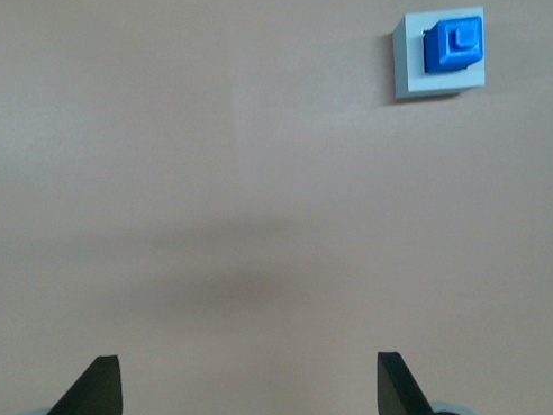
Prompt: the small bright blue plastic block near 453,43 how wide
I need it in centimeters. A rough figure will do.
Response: 6 centimeters

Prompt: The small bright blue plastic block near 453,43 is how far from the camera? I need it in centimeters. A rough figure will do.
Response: 47 centimeters

